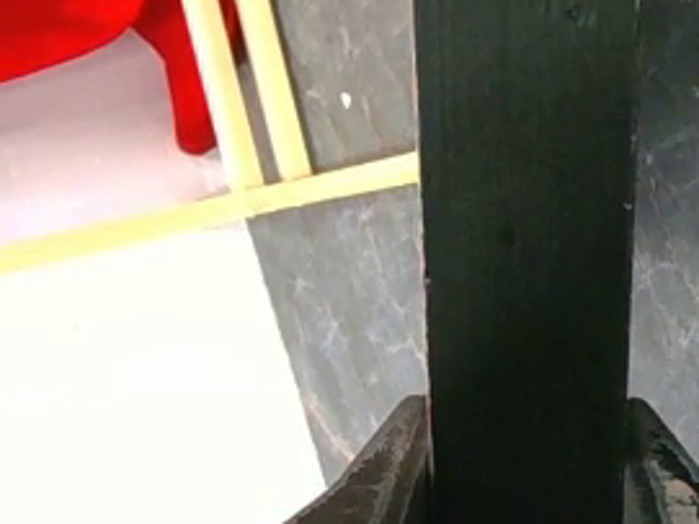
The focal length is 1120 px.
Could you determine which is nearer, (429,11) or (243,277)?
(429,11)

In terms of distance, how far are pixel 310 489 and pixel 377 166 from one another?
0.911 feet

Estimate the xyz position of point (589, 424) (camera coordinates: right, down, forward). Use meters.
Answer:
(0.026, 0.018, 0.119)

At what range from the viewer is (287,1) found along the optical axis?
56.5 centimetres

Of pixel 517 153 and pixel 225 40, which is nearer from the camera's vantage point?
pixel 517 153

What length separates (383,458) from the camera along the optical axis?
0.118 meters

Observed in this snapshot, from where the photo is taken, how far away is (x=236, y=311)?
2.250 ft

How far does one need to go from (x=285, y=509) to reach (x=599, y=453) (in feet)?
1.906

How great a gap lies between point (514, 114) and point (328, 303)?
50.4cm

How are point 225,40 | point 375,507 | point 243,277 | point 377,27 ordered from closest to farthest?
point 375,507 < point 377,27 < point 225,40 < point 243,277

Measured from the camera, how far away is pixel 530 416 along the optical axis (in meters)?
0.119

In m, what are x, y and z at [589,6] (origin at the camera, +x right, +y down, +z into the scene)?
(0.023, -0.024, 0.104)

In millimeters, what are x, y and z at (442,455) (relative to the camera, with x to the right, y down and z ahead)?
(10, 21, 121)

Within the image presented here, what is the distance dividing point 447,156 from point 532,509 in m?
0.042

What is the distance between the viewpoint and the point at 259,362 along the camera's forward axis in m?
0.688

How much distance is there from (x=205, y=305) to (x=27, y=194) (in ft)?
0.374

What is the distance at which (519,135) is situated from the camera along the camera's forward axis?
109 millimetres

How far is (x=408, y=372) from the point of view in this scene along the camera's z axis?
21.82 inches

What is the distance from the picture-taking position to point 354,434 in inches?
24.50

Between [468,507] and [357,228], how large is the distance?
0.440m

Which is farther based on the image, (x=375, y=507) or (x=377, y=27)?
(x=377, y=27)

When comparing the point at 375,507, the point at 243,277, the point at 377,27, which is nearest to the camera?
the point at 375,507

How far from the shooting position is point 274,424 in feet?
2.256
